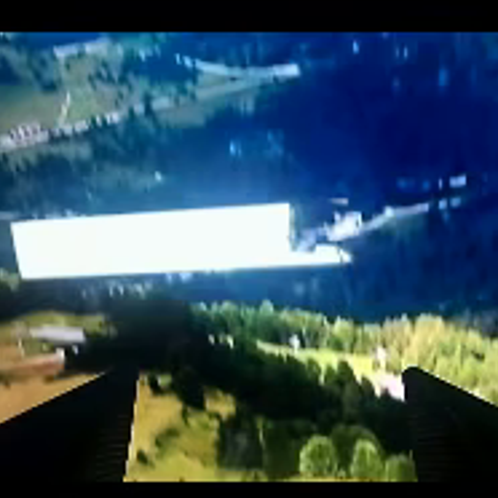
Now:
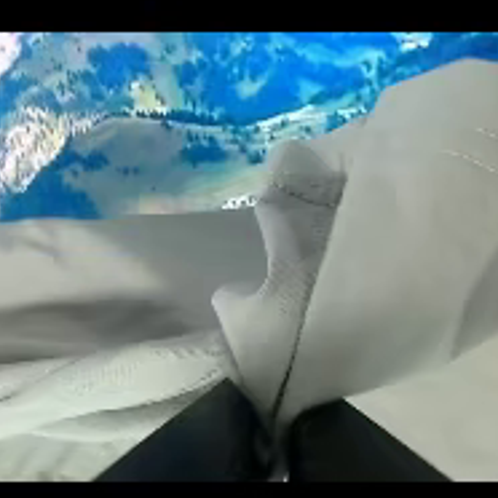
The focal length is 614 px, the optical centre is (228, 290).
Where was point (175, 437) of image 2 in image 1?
on the gripper
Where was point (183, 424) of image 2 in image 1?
on the gripper
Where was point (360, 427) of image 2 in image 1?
on the gripper
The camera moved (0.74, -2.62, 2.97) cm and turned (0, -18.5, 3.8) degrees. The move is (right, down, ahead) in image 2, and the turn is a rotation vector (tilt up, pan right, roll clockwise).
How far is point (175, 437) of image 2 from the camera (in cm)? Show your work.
Same point in image 1: it moves with the camera, so can't triangulate
Depth: about 11.8 cm
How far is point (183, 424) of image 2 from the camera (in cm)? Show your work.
Same point in image 1: it moves with the camera, so can't triangulate
Depth: about 12.4 cm
